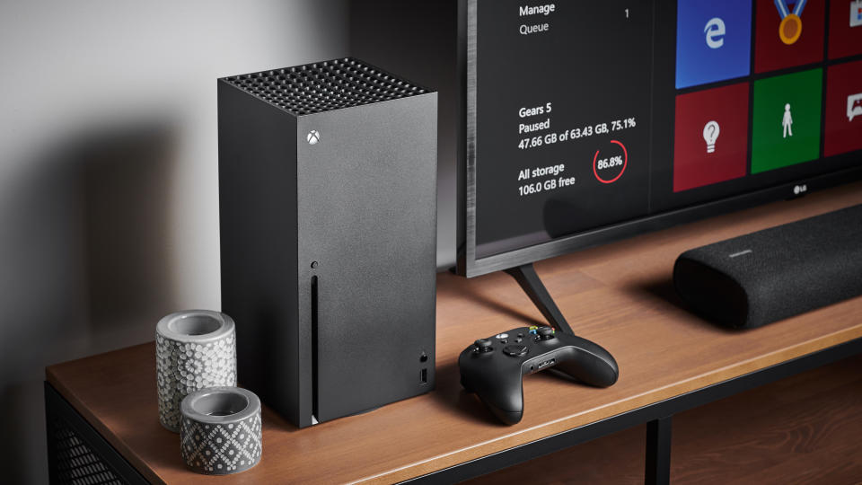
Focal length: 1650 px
the tv stand leg seen at <540, 295> z-depth (m): 1.66
viewer distance to pixel <302, 299> (m): 1.41
the white patterned candle holder seen at <192, 358> camera range (m): 1.42
the black game console seen at <329, 236> camera depth (m): 1.41
